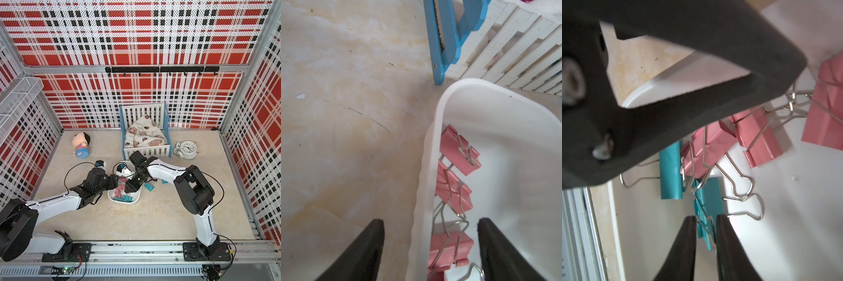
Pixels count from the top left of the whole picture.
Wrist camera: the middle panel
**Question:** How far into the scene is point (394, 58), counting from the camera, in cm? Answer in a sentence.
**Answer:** Looking through the camera, point (394, 58) is about 19.9 cm away.

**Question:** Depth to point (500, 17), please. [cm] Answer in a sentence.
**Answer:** The estimated depth of point (500, 17) from the camera is 14.6 cm.

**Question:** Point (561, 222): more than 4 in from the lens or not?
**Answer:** Yes.

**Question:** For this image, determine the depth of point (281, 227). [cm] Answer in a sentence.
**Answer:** The camera is separated from point (281, 227) by 12.2 cm.

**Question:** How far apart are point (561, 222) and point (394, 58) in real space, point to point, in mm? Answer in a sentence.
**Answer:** The estimated distance from point (394, 58) to point (561, 222) is 254 mm.

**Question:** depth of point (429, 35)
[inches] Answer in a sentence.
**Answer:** In this image, the depth of point (429, 35) is roughly 8.9 in.

